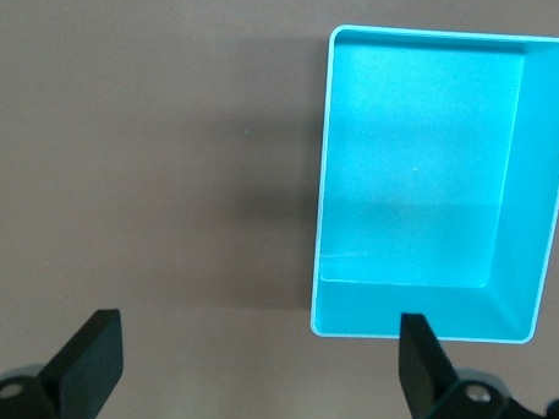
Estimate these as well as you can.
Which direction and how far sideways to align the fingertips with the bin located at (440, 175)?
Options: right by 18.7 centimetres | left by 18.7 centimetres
right by 18.7 centimetres
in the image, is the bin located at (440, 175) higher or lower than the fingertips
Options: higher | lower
higher
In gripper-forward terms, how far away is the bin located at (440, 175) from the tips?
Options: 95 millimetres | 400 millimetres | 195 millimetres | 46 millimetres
400 millimetres
